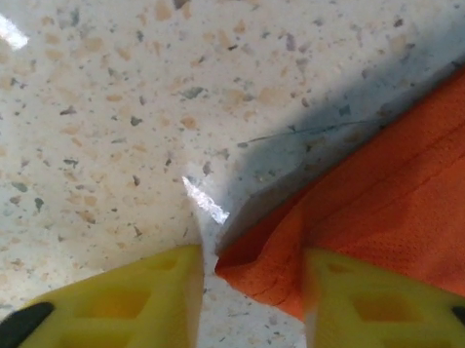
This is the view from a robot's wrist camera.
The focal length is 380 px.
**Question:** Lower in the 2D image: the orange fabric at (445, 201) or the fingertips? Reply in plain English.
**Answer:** In the 2D image, the fingertips appear lower than the orange fabric at (445, 201).

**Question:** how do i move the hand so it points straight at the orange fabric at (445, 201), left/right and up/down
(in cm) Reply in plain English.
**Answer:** 4.8 centimeters to the right and 1.4 centimeters up to line up with the orange fabric.

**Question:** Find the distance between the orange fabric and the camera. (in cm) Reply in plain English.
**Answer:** 9.3 centimeters or so.

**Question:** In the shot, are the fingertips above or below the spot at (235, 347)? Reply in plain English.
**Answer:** In the shot, the fingertips are above the spot at (235, 347).

